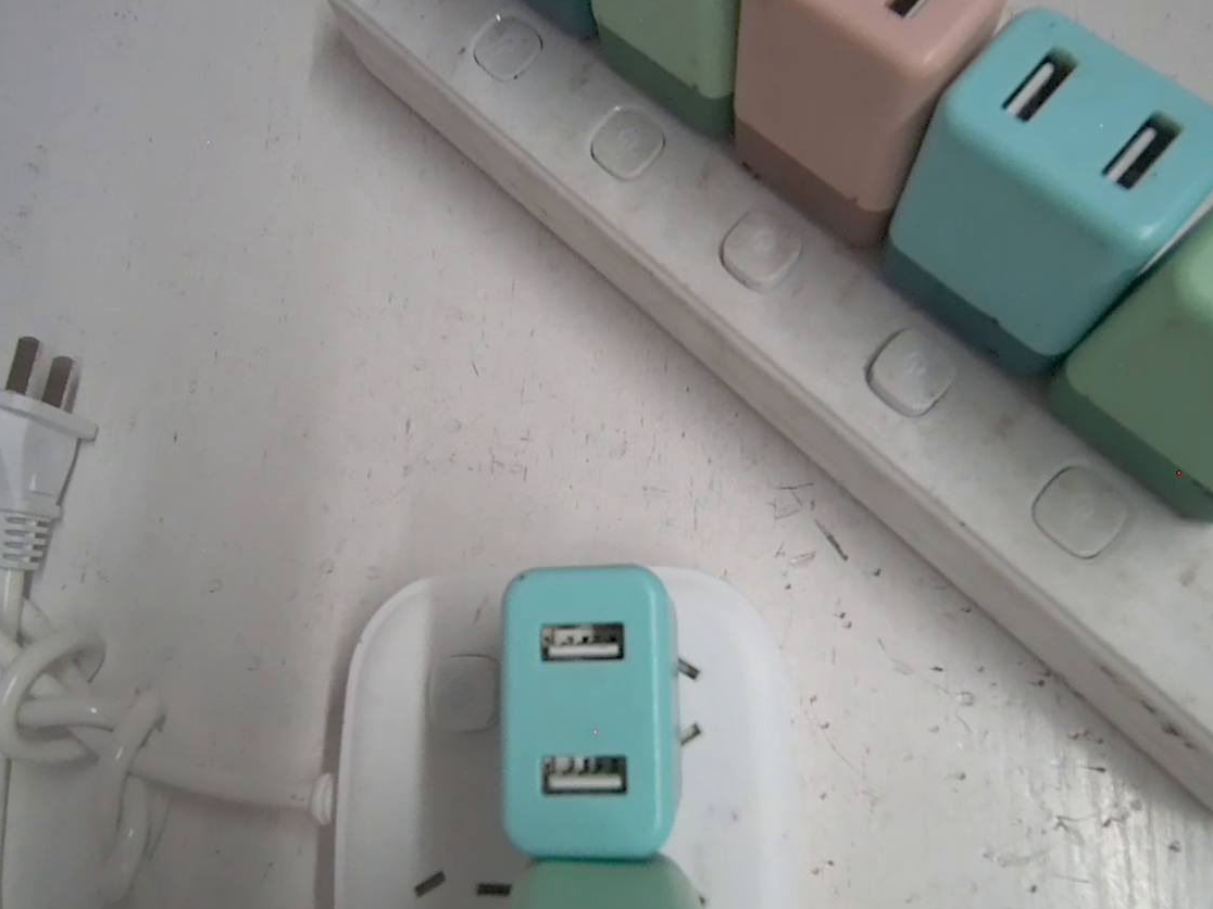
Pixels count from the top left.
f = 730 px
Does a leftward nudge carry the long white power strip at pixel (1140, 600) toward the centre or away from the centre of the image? Toward the centre
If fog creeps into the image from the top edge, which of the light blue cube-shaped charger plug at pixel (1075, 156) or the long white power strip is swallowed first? The light blue cube-shaped charger plug
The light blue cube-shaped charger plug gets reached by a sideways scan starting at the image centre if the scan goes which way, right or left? Right
